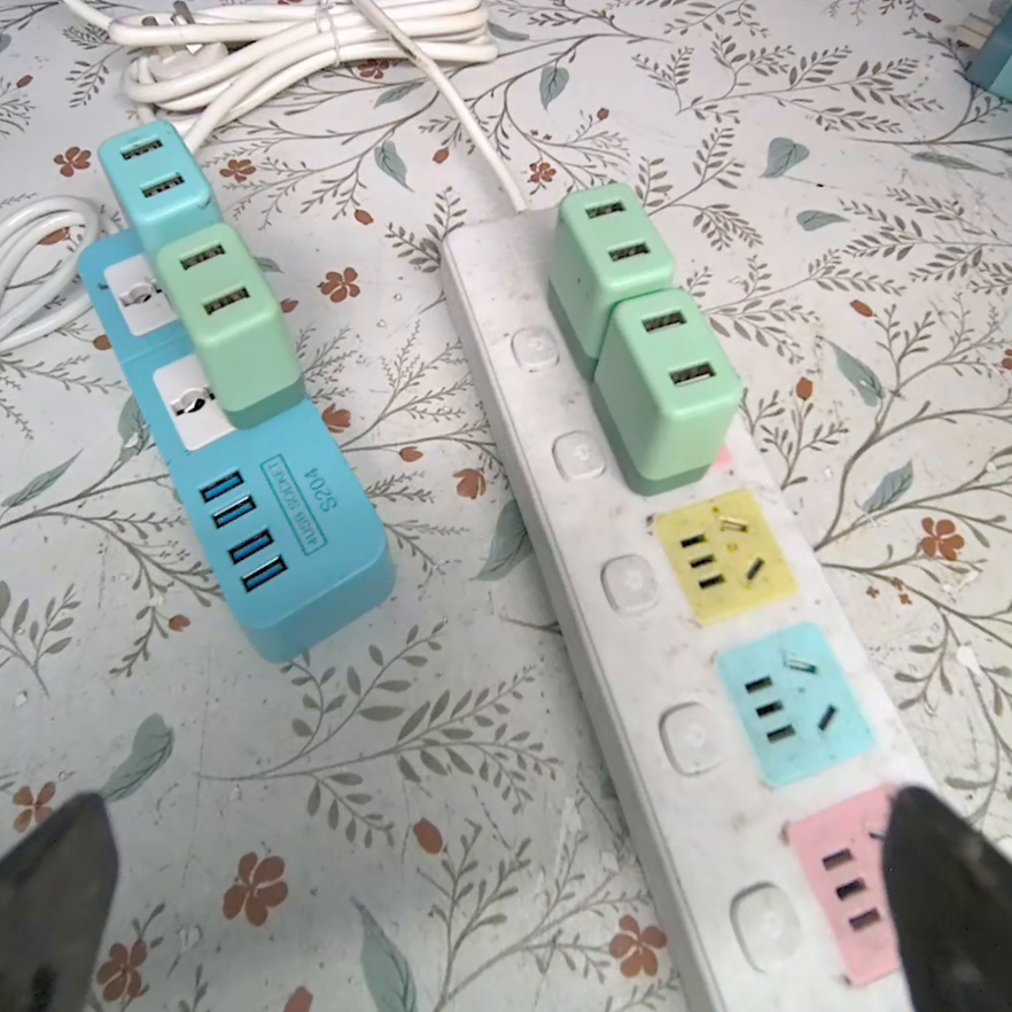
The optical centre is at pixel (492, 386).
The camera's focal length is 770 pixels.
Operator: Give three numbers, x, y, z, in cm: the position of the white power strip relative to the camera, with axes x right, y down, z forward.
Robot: (2.8, 2.0, 24.8)
